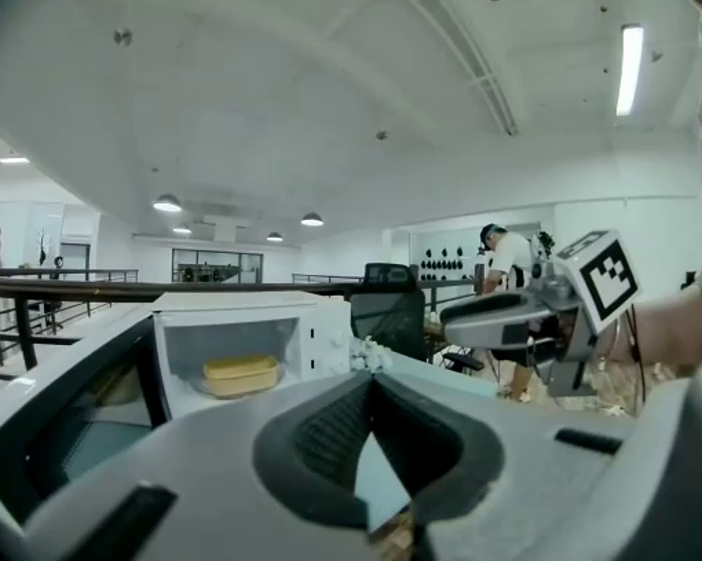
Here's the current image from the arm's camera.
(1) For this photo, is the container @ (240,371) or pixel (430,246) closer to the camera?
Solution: container @ (240,371)
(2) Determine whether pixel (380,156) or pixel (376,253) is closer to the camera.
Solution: pixel (380,156)
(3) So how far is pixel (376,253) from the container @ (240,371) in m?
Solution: 4.84
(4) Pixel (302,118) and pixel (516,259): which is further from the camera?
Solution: pixel (302,118)
